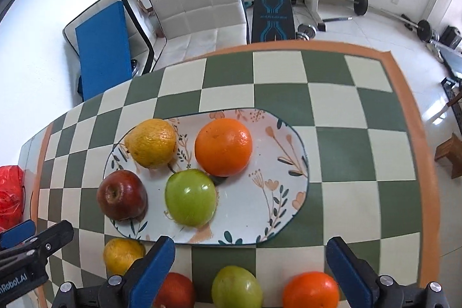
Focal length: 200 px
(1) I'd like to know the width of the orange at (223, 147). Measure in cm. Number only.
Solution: 6.1
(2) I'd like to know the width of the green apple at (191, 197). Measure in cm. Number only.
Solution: 5.6
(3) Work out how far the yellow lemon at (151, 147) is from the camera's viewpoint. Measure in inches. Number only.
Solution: 7.7
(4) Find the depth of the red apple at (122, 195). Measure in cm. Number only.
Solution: 19.0
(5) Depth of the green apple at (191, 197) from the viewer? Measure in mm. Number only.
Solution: 190
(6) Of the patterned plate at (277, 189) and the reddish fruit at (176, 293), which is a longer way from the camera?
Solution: patterned plate
